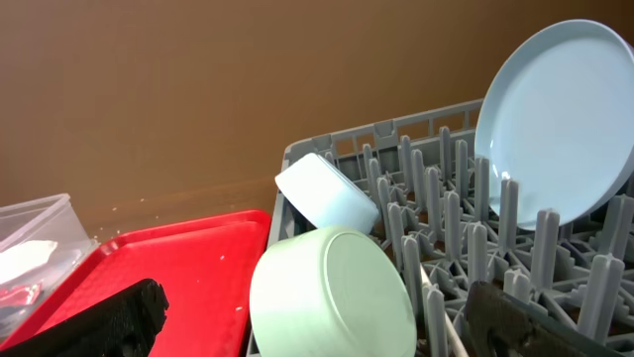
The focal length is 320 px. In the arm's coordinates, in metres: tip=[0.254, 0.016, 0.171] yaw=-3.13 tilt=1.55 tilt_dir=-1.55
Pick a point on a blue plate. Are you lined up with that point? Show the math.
Blue plate: at (555, 129)
Spot straight below the gripper: below the image
Error right in the image ~ 0.218 m
Error up in the image ~ 0.225 m
Image right, in the arm's axes = (cos(yaw), sin(yaw)) = (cos(-3.13), sin(-3.13)) = (-1.000, -0.012)
Image up, in the arm's axes = (-sin(yaw), cos(yaw)) = (0.012, -1.000)
Move = error right * image right + error up * image up = 0.218 * (-1.000, -0.012) + 0.225 * (0.012, -1.000) = (-0.215, -0.228) m
Target = tip + move = (0.254, 0.016) + (-0.215, -0.228) = (0.039, -0.212) m
Distance to move = sqrt((-0.215)**2 + (-0.228)**2) = 0.313 m
Lined up (within 0.02 m)? 0.313 >= 0.02, so no
